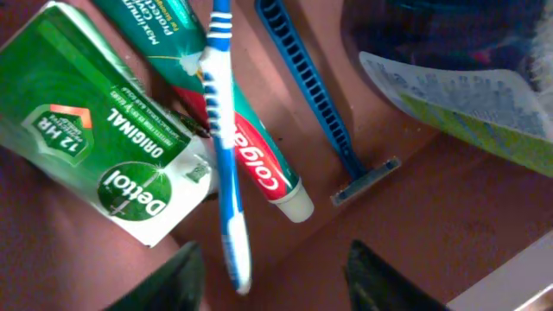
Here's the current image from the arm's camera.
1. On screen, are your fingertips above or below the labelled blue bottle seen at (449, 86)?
In the image, the fingertips are below the labelled blue bottle seen at (449, 86).
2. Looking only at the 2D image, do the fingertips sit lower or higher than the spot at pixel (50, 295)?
The fingertips are higher in the 2D image.
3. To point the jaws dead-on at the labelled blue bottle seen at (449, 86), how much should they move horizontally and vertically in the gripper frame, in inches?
Move 2.1 inches to the right and 2.1 inches up.
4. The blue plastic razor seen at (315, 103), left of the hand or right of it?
Hmm, right.
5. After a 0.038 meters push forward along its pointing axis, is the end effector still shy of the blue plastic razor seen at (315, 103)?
Yes
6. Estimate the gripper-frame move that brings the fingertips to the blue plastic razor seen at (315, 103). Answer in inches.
Using the gripper's own axes, the move from the fingertips to the blue plastic razor seen at (315, 103) is 0.8 inches to the right, 1.3 inches up and 2.9 inches forward.
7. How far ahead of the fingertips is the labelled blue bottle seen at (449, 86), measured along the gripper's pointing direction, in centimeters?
1.4 centimeters more.
